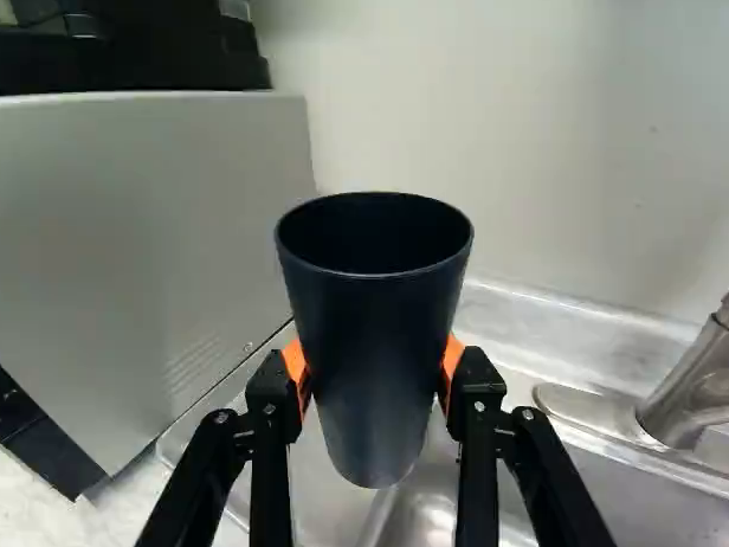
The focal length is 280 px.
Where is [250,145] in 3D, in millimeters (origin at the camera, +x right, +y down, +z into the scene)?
(-120, -134, 305)

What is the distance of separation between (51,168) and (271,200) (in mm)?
192

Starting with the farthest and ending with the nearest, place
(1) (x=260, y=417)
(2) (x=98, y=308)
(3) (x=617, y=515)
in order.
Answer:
(3) (x=617, y=515)
(2) (x=98, y=308)
(1) (x=260, y=417)

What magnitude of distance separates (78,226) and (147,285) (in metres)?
0.07

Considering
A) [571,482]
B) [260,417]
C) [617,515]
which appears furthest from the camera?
[617,515]

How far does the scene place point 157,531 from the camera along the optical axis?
79mm

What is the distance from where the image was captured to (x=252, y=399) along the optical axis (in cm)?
11.8

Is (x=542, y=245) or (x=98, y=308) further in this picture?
(x=542, y=245)

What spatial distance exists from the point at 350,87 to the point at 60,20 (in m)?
0.29

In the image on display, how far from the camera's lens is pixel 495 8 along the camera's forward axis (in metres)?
0.30

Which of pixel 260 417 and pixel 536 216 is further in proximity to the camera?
pixel 536 216

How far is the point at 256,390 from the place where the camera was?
119 millimetres

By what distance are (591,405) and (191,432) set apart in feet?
1.53

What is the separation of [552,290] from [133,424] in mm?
509

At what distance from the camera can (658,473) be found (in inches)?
10.69

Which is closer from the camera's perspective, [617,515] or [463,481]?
[463,481]

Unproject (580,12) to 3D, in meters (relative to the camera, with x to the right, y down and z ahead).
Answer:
(0.208, -0.251, 0.268)

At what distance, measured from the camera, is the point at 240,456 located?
113 millimetres

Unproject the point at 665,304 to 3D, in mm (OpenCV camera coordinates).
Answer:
(375, 39, 336)

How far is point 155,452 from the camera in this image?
0.29 meters

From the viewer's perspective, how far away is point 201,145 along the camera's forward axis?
0.26m

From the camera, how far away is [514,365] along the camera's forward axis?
0.40 metres

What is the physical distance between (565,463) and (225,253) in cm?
31.9
